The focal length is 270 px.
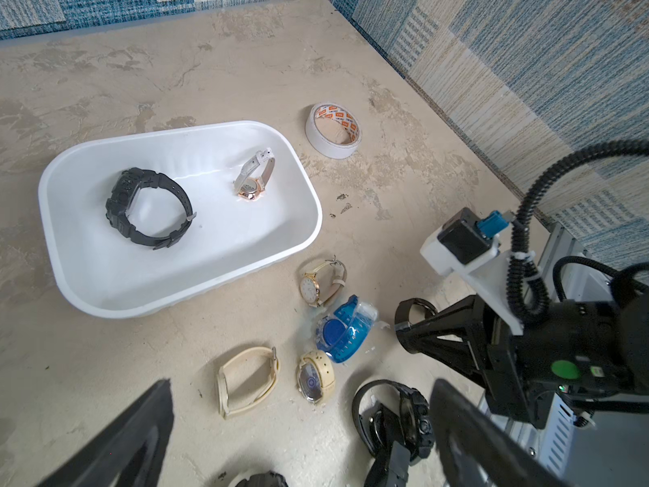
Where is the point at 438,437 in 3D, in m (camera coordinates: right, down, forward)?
(0.037, 0.060, 0.095)

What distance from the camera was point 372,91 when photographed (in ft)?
1.759

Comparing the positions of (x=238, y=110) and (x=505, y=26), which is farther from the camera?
(x=505, y=26)

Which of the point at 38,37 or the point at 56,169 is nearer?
the point at 56,169

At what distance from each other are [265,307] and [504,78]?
0.580 meters

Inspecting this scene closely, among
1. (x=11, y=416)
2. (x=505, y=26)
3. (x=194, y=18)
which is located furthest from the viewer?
(x=505, y=26)

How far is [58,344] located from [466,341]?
0.362m

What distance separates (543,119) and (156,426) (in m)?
0.684

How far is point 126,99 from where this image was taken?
0.331m

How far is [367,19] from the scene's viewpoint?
617 millimetres

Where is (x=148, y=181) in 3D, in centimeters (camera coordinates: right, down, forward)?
(-18.8, -6.2, 27.4)

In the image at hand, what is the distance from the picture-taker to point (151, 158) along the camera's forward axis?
0.904ft

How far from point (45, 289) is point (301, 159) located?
32.0cm

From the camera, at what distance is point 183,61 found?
15.32 inches

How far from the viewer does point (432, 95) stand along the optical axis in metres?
0.617

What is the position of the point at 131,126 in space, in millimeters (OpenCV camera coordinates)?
(-242, -137, 319)

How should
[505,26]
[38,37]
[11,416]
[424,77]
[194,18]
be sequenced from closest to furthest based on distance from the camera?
[11,416] < [38,37] < [194,18] < [505,26] < [424,77]

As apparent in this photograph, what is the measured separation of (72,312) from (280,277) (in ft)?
0.652

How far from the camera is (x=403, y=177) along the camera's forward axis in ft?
1.553

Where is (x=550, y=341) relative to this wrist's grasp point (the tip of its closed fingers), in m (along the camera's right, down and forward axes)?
(0.170, 0.018, 0.117)

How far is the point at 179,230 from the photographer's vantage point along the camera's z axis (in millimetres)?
283

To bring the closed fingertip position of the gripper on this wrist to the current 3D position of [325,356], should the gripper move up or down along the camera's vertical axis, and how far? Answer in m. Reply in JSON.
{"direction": "down", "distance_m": 0.052}

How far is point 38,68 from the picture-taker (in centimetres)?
30.1

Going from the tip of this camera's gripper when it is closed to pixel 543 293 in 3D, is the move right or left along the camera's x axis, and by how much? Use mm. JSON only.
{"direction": "right", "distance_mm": 171}

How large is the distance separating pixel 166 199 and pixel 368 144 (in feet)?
1.076

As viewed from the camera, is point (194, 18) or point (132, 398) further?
point (194, 18)

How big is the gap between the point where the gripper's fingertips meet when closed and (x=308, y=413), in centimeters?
21.7
